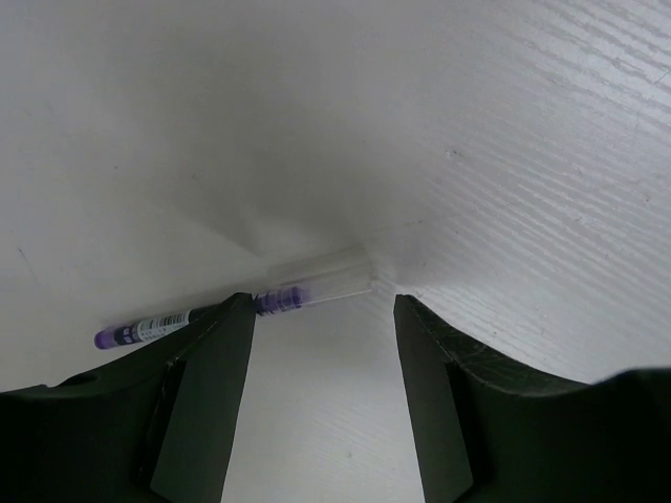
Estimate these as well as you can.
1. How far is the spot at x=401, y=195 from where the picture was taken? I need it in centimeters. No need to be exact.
14 centimeters
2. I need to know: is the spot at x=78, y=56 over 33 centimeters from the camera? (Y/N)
N
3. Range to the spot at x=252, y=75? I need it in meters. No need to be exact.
0.14 meters
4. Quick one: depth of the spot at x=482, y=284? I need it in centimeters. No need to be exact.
15 centimeters
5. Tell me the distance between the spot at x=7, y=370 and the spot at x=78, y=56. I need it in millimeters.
188 millimeters
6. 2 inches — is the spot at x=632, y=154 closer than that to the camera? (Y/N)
N
